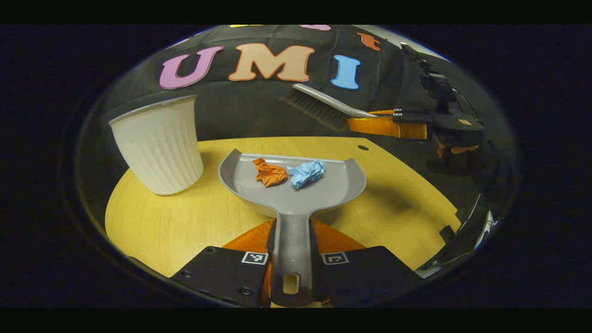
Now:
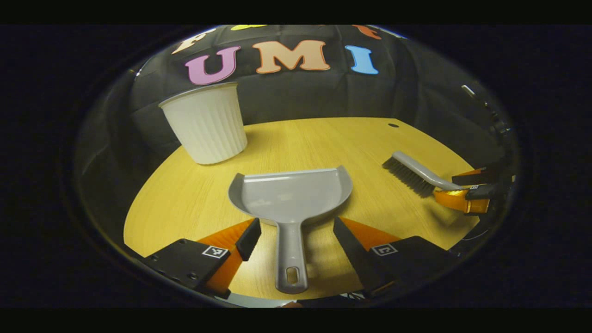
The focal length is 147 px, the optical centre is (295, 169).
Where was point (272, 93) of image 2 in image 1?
[234, 106]
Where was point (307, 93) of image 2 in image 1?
[276, 107]
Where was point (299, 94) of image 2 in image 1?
[266, 109]
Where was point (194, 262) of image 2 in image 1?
on the gripper
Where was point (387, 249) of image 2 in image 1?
on the gripper
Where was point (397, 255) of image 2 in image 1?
on the gripper
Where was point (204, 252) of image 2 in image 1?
on the gripper
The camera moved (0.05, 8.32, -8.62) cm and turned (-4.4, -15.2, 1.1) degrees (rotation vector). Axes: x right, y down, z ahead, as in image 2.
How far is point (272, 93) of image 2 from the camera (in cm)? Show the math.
In image 1: (234, 106)
Lens distortion: too large to triangulate
Depth by eye ≈ 54.2 cm
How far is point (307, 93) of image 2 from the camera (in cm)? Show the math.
In image 1: (276, 107)
Lens distortion: too large to triangulate
Depth by eye ≈ 55.4 cm
